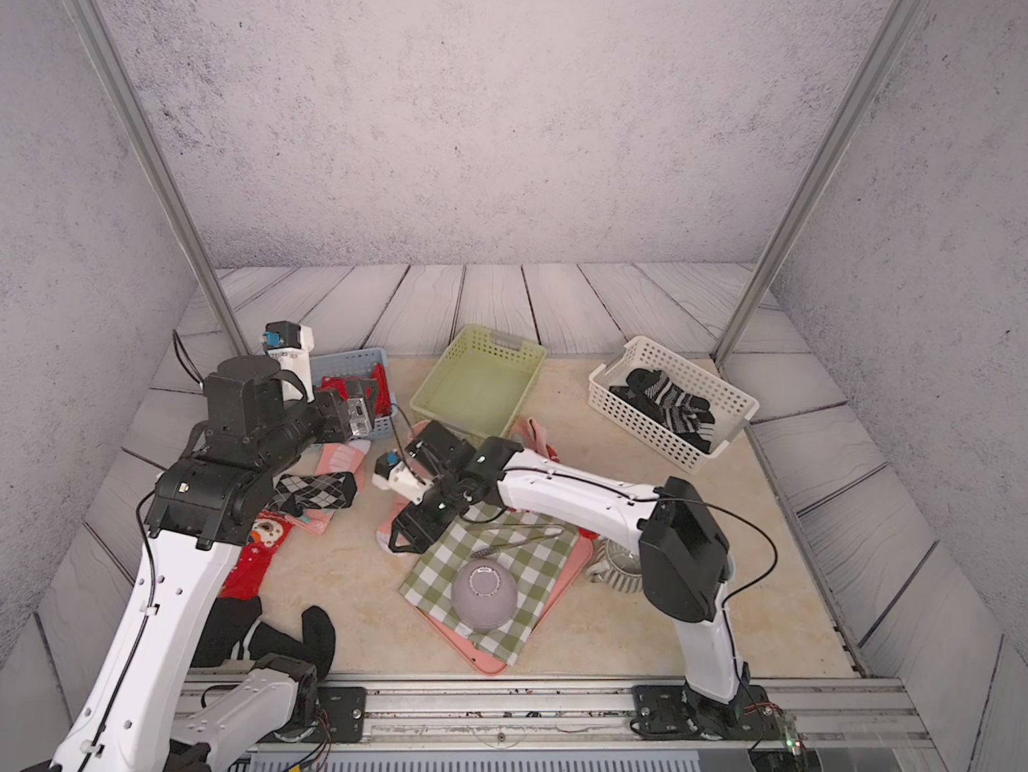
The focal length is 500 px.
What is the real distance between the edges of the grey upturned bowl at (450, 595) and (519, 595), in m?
0.115
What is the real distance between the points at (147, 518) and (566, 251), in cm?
90.4
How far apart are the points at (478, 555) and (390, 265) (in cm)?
62.4
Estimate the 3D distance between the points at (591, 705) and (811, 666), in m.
0.364
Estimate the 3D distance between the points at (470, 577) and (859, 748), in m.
0.603
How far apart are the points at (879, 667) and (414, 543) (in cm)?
79.0
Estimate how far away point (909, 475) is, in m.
0.757
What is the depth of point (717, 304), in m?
1.164
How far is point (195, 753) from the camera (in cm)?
44.2
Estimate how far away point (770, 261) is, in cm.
104.2
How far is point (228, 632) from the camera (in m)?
0.783
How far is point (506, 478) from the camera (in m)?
0.600
